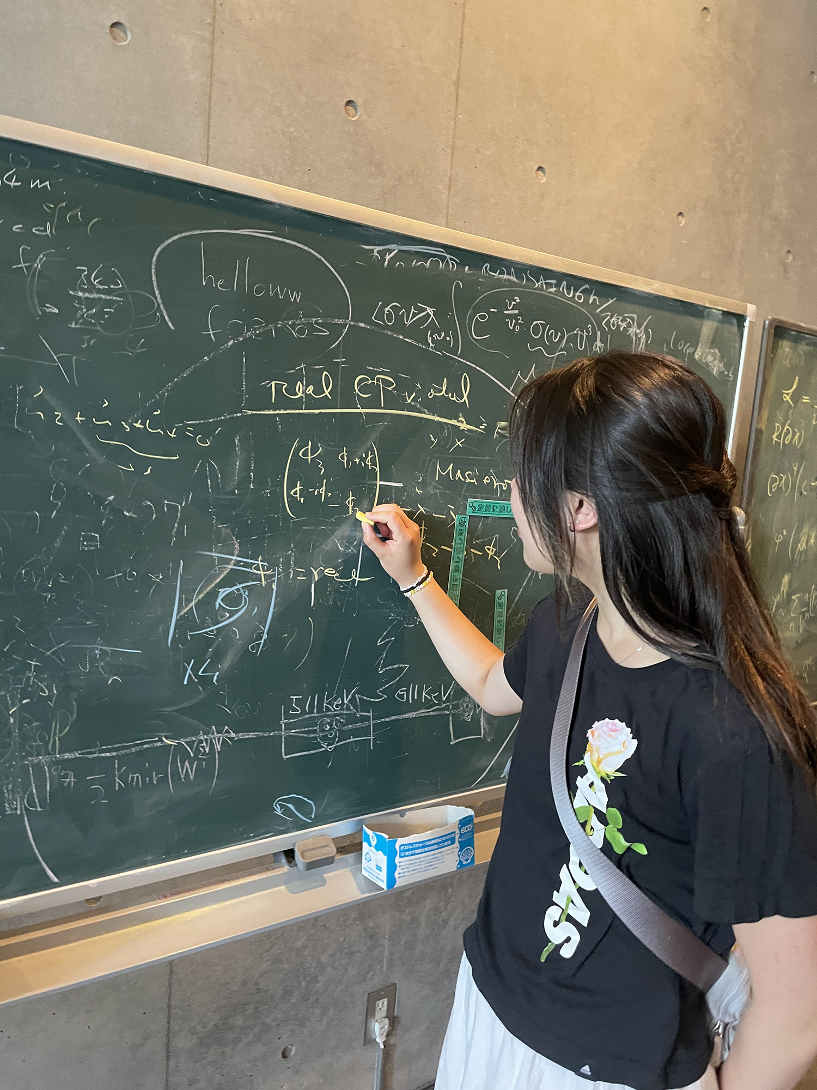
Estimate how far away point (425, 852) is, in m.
1.62
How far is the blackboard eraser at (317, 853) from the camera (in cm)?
152.8
